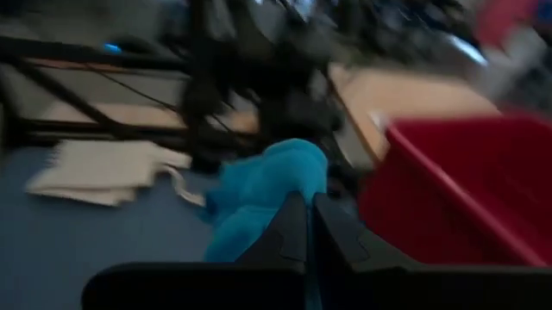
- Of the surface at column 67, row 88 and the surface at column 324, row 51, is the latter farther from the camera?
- No
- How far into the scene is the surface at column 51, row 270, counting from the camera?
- 41.5cm
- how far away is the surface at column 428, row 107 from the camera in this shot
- 108.6cm
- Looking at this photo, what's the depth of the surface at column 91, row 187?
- 50.9cm
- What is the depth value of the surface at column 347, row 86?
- 107.8cm
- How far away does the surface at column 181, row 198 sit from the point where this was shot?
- 55.7cm
